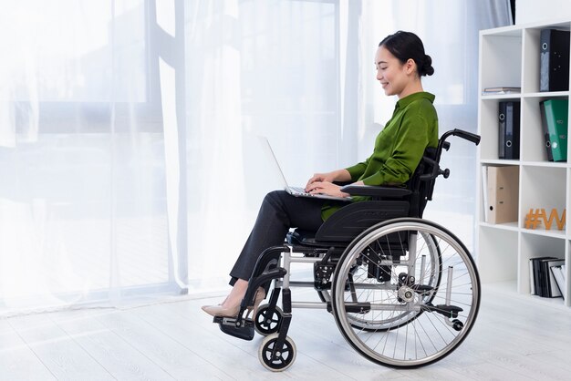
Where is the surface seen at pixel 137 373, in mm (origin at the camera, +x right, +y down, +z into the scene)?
(-452, 557, 2322)

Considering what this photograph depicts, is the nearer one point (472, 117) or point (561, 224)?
point (561, 224)

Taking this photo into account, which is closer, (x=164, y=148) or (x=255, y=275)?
(x=255, y=275)

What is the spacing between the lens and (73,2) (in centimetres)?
304

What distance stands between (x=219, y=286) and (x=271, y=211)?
1.15 meters

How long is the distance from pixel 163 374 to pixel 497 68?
214 centimetres

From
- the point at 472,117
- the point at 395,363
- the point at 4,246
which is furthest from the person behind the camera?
the point at 472,117

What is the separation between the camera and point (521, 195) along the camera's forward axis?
3307 millimetres

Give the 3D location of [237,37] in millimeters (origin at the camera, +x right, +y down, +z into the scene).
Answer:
(-212, -675, 3369)

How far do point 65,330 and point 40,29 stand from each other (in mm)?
1171

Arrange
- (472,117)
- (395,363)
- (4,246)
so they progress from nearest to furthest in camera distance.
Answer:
(395,363)
(4,246)
(472,117)

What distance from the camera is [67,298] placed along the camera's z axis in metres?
3.15

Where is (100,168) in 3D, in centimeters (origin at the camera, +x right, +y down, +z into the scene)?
(-77, -9, 316)

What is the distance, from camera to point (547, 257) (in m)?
3.37

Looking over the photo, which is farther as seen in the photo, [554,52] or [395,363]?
[554,52]

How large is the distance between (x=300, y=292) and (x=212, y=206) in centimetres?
55

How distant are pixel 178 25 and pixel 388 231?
1522mm

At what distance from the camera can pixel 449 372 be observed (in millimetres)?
2322

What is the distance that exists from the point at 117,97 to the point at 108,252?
0.65 m

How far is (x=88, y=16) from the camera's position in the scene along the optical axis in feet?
10.1

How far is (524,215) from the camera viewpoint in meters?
3.32

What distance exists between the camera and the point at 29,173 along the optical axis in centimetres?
302

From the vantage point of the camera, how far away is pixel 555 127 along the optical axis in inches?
125
